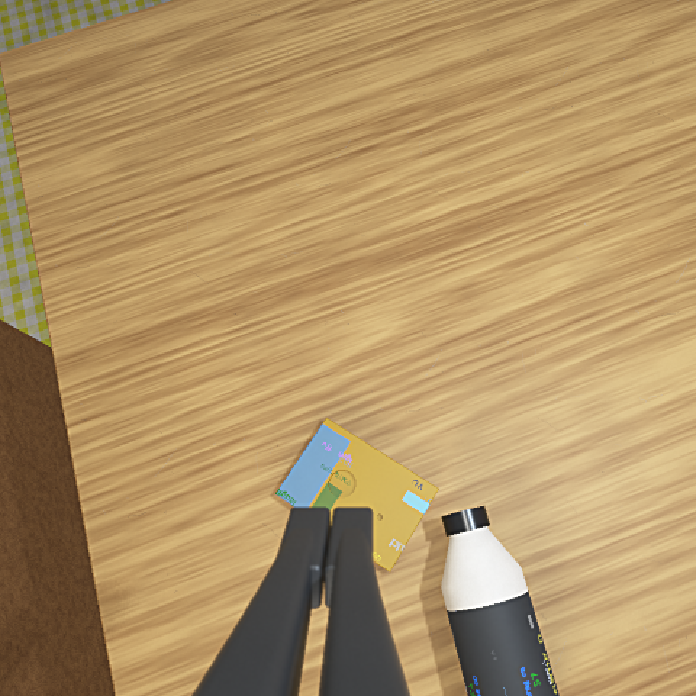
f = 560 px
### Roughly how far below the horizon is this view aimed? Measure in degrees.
approximately 70°

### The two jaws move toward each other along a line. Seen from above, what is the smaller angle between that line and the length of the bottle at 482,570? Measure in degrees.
approximately 77°

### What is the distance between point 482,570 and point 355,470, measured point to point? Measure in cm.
approximately 11.1 centimetres

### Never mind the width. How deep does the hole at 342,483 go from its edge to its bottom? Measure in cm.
approximately 0.3 centimetres

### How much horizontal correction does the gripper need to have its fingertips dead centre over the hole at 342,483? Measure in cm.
approximately 4.3 centimetres

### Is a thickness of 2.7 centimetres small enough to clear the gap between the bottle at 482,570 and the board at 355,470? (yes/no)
no

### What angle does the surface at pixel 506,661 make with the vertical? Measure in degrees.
approximately 87°

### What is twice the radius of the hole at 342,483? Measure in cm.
approximately 2.0 centimetres

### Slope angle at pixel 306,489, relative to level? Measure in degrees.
approximately 0°

